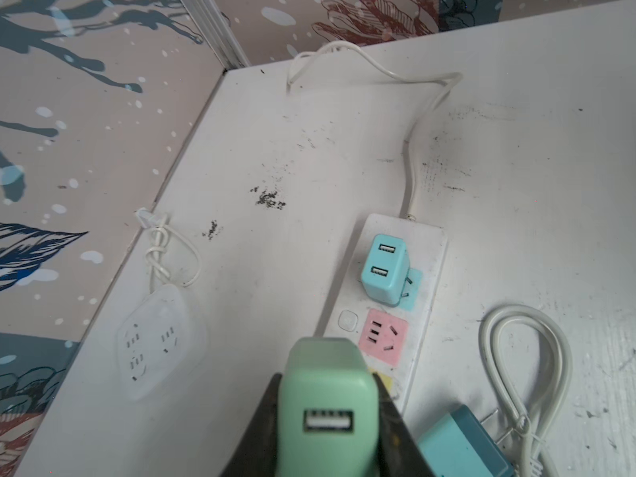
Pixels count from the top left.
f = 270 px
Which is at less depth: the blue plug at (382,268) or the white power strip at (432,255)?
The blue plug
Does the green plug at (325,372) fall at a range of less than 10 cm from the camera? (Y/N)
Y
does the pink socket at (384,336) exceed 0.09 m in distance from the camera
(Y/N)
Y
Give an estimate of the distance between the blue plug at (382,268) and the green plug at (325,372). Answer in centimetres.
13 cm
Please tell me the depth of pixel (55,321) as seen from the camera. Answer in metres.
0.39 m
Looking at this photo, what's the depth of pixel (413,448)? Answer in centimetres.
6 cm
